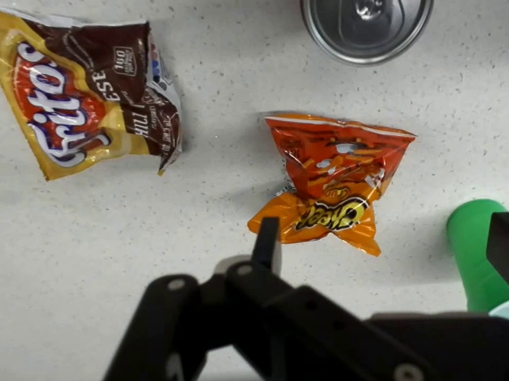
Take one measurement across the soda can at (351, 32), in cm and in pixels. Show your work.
Actual span ≈ 4.9 cm
Edges: (308, 32), (421, 32)
Span in pixels = 421 - 308 = 113 px
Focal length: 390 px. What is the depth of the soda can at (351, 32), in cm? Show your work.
Distance from the camera = focal length × actual span / span in pixels = 390 × 4.9 / 113 = 16.9 cm
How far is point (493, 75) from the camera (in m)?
0.290
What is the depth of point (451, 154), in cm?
33.2
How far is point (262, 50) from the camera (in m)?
0.271
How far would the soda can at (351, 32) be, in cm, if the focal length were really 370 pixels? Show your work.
Distance from the camera = focal length × actual span / span in pixels = 370 × 4.9 / 113 = 16.0 cm
